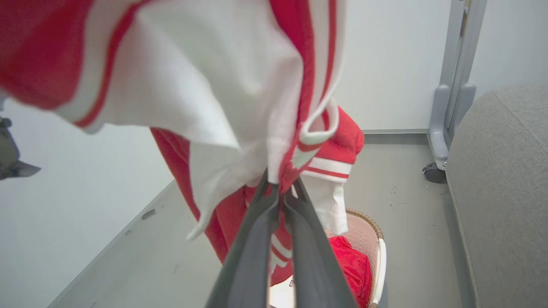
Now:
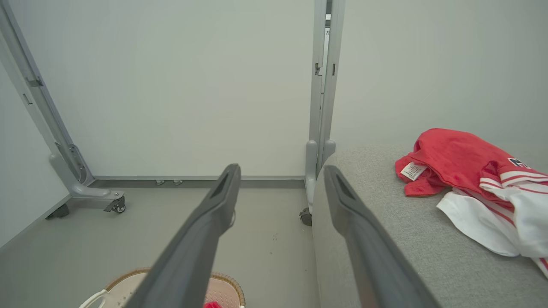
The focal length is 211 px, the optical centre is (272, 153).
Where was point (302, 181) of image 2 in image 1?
[424, 135]
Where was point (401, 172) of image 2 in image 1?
out of view
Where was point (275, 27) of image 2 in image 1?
out of view
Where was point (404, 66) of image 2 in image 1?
out of view
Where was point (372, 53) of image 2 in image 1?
out of view
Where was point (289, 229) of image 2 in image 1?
[410, 184]
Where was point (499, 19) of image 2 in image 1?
out of view
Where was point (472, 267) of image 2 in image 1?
out of view
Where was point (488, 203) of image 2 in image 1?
out of view
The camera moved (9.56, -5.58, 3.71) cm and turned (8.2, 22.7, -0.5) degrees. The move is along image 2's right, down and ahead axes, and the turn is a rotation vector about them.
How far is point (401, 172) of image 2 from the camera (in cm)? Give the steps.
Same point in image 1: out of view, so can't triangulate
Estimated depth ≈ 34.5 cm
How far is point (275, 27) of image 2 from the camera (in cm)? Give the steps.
Same point in image 1: out of view, so can't triangulate
Estimated depth ≈ 61.8 cm
